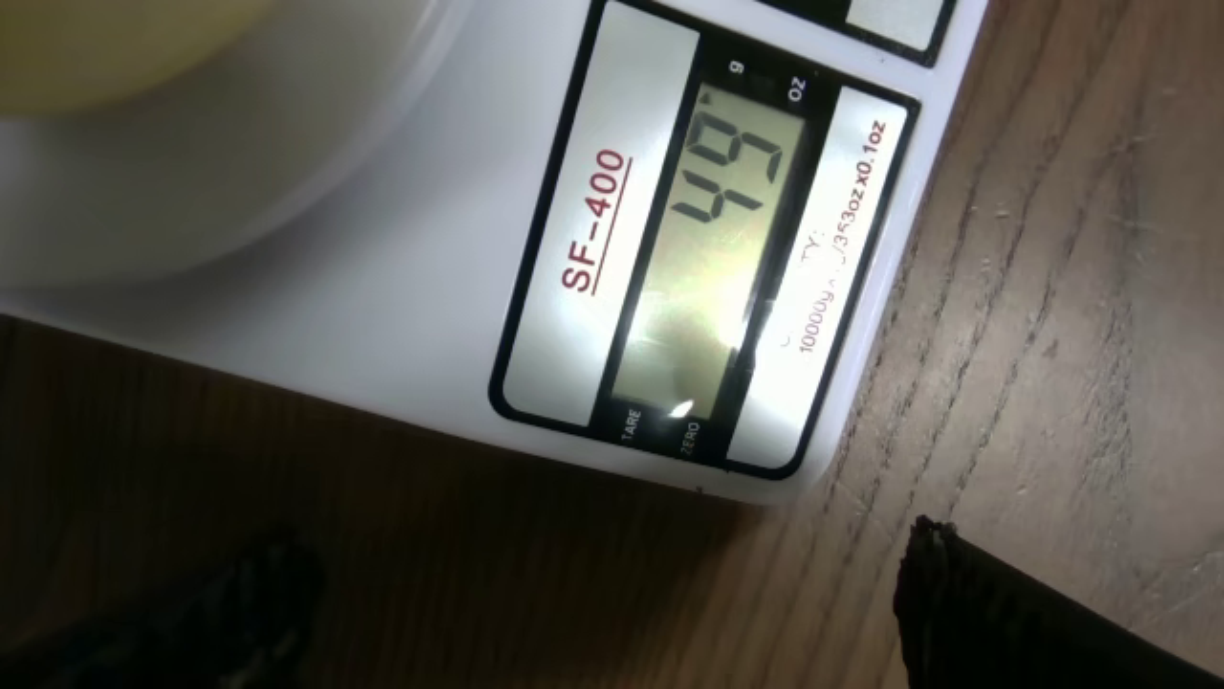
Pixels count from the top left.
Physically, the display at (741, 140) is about 52 mm in length.
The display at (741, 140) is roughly 18 mm across.
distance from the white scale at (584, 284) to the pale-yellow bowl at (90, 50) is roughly 68 mm
